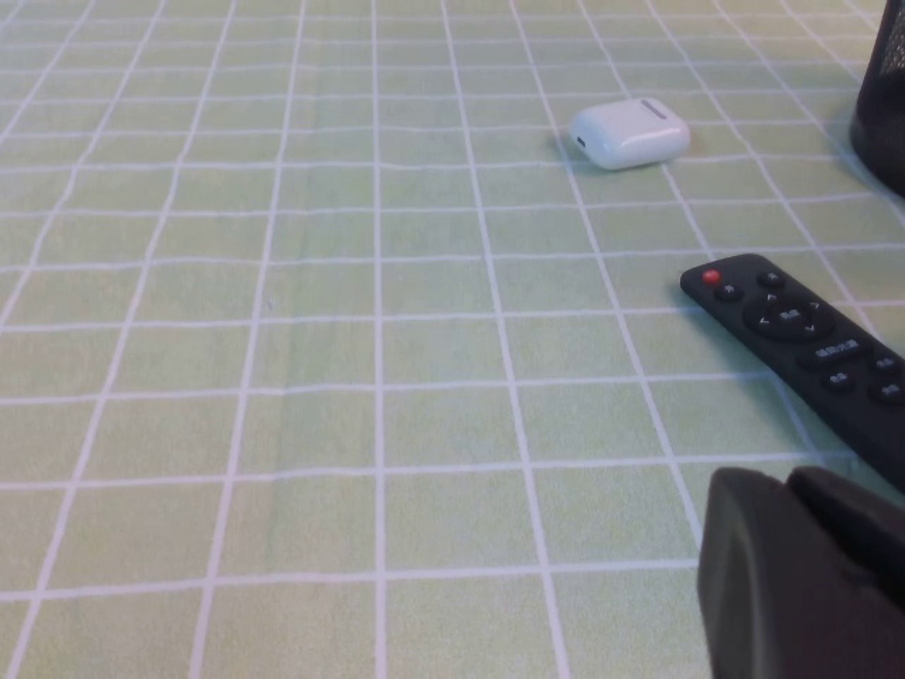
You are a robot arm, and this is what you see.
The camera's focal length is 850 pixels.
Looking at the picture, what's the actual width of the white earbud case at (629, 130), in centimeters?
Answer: That'd be about 5.3 cm.
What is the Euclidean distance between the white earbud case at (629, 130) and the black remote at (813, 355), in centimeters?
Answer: Estimated: 16.6 cm.
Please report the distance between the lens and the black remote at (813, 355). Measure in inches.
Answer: Its depth is about 11.7 in.
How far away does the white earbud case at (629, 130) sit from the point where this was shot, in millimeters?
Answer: I'd say 418 mm.
